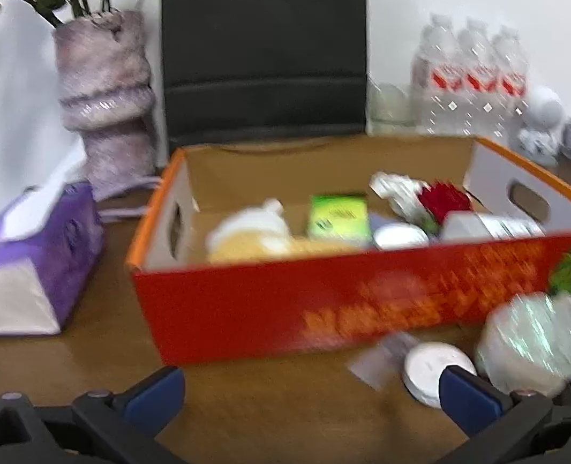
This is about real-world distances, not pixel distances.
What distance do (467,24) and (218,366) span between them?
604 millimetres

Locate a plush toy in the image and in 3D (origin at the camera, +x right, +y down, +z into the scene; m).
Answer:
(252, 236), at (-0.020, 0.002, 0.245)

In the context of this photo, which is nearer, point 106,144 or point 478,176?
point 478,176

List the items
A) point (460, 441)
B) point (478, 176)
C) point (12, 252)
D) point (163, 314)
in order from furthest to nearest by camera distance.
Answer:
point (478, 176)
point (12, 252)
point (163, 314)
point (460, 441)

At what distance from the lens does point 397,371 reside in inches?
8.45

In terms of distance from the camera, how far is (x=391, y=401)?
197 mm

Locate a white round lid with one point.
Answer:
(435, 370)

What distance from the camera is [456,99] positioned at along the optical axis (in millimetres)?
557

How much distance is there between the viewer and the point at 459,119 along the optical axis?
58.1 centimetres

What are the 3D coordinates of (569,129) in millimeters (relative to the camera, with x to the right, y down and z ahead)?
(545, -215, 621)

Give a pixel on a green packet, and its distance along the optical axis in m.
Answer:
[337, 217], 0.339 m

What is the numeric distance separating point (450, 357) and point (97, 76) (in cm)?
48.2

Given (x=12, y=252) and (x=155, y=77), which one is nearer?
(x=12, y=252)

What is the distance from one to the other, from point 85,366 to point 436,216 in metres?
0.300

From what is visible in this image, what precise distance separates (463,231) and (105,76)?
43.7 centimetres

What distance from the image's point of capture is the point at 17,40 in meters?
0.501

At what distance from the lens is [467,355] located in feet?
0.720

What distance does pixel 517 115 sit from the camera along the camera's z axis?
58.1 centimetres

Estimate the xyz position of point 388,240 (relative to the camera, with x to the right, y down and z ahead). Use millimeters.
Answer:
(81, 6, 312)

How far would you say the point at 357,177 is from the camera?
1.406 ft
